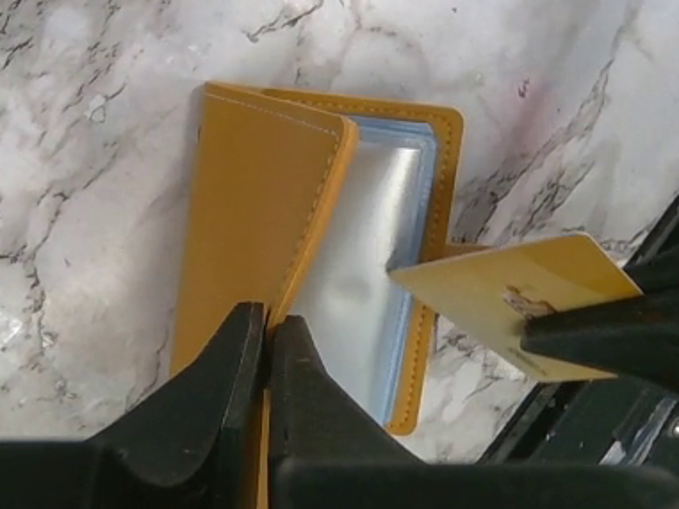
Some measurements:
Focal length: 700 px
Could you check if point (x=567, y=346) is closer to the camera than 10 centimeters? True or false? false
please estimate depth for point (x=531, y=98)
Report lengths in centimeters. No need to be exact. around 27 centimeters
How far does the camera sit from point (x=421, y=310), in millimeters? around 214 millimeters
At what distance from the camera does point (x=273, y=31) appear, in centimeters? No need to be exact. around 21 centimeters
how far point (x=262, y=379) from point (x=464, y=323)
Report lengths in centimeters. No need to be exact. around 10 centimeters
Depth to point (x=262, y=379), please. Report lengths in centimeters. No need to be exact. around 12 centimeters
